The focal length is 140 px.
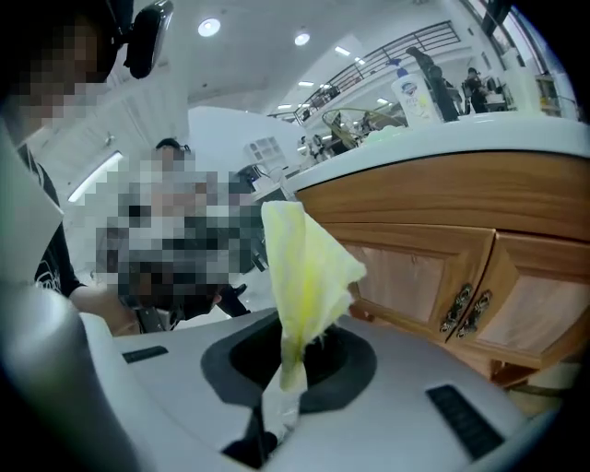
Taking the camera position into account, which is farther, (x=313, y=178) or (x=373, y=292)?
(x=373, y=292)

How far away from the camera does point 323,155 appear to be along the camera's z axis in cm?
155.9

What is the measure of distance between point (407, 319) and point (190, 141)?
12.703ft

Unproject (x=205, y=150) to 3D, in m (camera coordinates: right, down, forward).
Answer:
(-1.971, -1.906, 2.469)

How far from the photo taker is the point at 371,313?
32.1cm

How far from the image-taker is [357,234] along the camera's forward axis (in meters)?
0.218

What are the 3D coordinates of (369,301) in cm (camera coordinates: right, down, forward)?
(18.7, 16.2, 31.0)

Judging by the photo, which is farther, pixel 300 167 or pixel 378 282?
pixel 300 167

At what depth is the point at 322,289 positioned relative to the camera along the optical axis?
82mm

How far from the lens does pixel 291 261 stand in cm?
8.0

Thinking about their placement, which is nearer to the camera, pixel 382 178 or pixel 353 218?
pixel 382 178

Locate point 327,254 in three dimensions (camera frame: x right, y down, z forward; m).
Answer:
(0.021, 0.011, 0.087)

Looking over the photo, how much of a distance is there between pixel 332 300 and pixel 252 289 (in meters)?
1.533

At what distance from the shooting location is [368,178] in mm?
147

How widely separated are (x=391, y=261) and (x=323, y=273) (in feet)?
0.594

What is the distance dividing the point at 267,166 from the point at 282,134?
1.356 m

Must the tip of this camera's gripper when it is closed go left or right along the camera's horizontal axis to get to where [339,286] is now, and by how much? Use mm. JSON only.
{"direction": "right", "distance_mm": 34}

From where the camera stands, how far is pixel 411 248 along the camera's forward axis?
155 mm

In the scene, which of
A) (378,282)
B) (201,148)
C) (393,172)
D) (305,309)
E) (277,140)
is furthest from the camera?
(277,140)

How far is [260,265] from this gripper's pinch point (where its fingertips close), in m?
1.647

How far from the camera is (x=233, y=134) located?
2938mm

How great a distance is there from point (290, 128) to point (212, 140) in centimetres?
262.9

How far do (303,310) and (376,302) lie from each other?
302 millimetres

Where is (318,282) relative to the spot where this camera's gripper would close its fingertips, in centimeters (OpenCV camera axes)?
(2.1, -2.5, -2.4)

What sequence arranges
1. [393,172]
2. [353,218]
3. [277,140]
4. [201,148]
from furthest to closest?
[277,140] → [201,148] → [353,218] → [393,172]

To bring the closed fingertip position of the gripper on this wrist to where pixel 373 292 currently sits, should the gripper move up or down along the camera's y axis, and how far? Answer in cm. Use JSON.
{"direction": "down", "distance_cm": 7.1}

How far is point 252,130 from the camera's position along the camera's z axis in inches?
127.84
